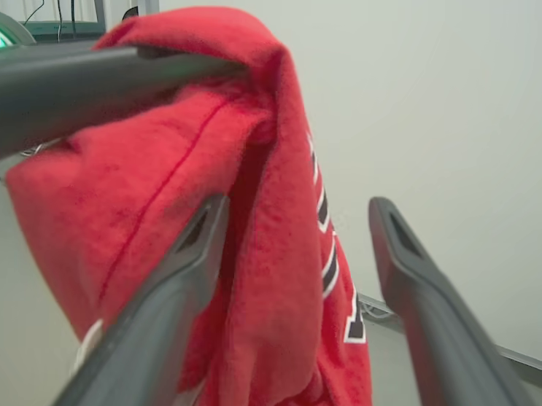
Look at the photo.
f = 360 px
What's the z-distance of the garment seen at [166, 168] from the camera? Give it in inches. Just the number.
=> 3.5
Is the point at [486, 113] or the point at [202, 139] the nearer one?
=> point at [202, 139]
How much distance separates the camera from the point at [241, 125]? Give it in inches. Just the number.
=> 3.4
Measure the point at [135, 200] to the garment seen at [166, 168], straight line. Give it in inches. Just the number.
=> 0.4
